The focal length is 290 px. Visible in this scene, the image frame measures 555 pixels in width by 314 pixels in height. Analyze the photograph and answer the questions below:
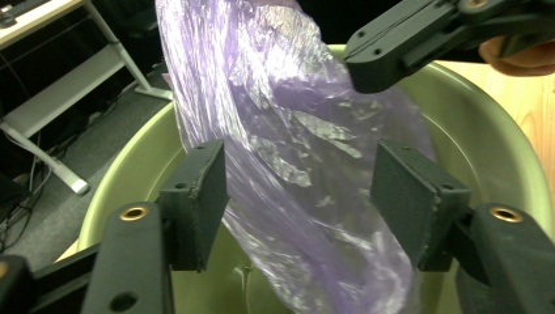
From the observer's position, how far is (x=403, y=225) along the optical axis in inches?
3.27

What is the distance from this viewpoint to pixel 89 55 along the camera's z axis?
1.764 meters

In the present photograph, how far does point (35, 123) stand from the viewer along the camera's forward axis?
1.522 m

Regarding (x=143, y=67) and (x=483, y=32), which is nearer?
(x=483, y=32)

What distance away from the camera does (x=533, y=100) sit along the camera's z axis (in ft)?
1.198

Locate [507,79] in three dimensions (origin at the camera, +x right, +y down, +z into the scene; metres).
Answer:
(0.326, -0.111, 0.399)

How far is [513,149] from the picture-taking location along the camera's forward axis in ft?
0.377

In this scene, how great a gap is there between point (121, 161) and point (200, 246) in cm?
13.2

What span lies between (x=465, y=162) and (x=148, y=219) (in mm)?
155

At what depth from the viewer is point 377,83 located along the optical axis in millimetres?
122

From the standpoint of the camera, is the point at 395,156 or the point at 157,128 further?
the point at 157,128

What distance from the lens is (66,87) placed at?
63.92 inches

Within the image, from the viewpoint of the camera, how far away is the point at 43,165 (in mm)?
1678

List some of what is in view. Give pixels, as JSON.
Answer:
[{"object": "bag", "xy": [295, 164]}]

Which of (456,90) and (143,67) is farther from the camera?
(143,67)

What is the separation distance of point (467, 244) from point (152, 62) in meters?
2.351

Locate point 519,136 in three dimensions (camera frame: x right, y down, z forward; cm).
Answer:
(10.1, -0.9, 11.7)

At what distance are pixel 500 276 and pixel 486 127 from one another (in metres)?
0.102
